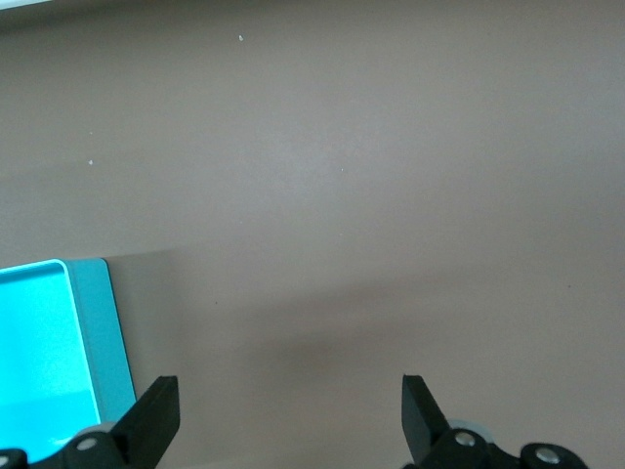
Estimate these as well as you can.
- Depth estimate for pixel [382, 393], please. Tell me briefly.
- Pixel [382, 393] sits 570 millimeters from the camera.
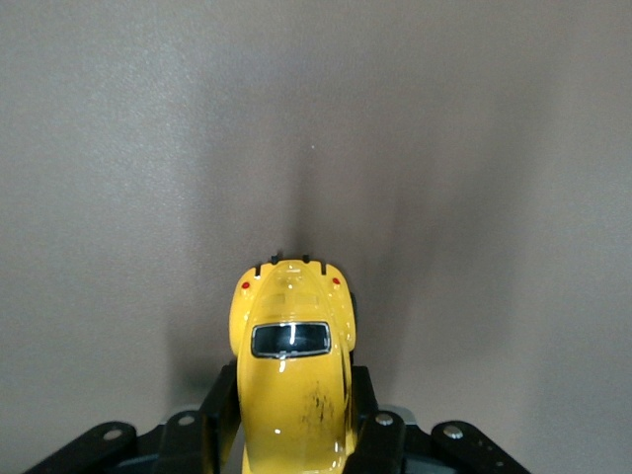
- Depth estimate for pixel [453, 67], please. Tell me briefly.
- Pixel [453, 67] sits 143 millimeters from the camera.
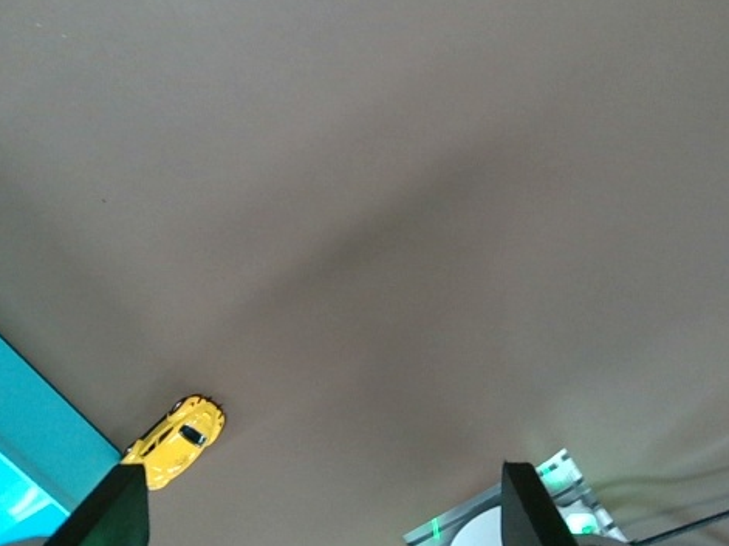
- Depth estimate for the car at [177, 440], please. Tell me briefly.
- The car at [177, 440] sits 530 millimeters from the camera.
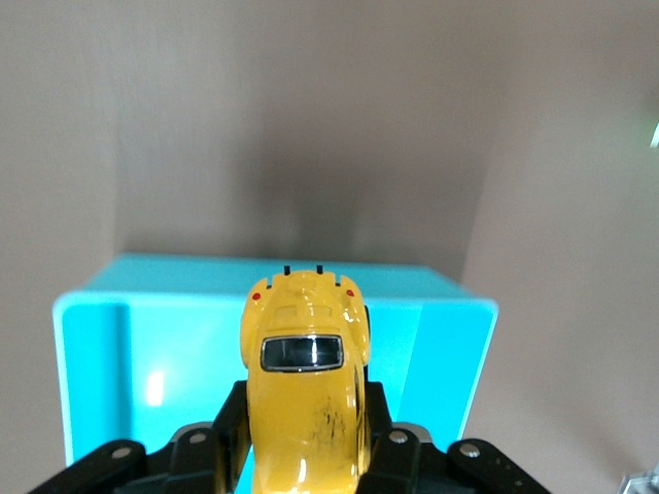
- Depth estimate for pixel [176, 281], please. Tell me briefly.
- Pixel [176, 281] sits 278 millimeters from the camera.
